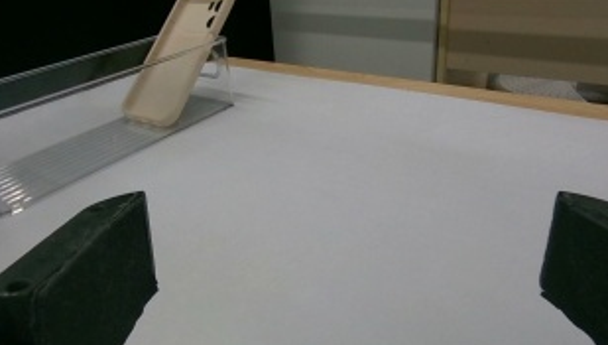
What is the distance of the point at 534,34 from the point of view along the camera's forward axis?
1.310m

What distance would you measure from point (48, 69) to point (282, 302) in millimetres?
330

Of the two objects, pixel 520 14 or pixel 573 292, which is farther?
pixel 520 14

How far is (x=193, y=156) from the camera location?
38.0cm

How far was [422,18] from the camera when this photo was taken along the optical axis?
4.803ft

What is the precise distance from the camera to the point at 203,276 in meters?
0.241

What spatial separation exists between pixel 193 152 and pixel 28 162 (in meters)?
0.126

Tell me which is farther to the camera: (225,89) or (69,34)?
(69,34)

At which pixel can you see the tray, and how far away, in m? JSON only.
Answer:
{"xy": [40, 131], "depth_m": 0.326}

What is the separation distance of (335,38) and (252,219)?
153.4 centimetres

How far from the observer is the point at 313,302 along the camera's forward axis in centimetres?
21.6

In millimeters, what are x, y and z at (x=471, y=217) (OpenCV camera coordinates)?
(105, 28, 265)

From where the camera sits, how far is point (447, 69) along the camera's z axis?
5.025ft

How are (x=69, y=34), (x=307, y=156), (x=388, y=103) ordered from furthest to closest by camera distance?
(x=69, y=34)
(x=388, y=103)
(x=307, y=156)

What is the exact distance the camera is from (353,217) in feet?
0.910

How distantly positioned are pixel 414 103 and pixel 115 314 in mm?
407

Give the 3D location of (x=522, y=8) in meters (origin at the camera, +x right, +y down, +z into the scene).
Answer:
(0.664, -0.497, 1.296)

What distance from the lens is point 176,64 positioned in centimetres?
41.7
